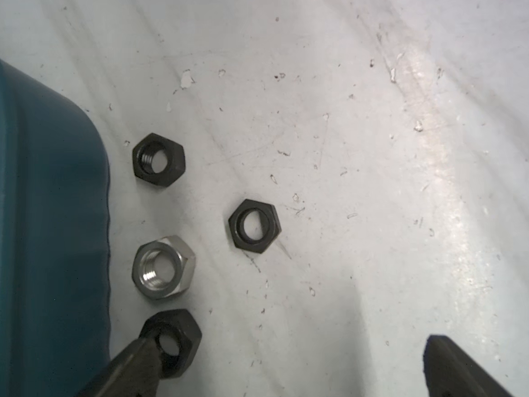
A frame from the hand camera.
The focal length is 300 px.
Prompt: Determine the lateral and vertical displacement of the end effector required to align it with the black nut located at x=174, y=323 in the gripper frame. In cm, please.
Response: You'd move 4.3 cm left and 2.2 cm down.

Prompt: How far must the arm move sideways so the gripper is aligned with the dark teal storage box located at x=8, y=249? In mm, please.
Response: It comes to 72 mm left.

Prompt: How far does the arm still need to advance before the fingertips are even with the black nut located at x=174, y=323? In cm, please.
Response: Close to 2.6 cm.

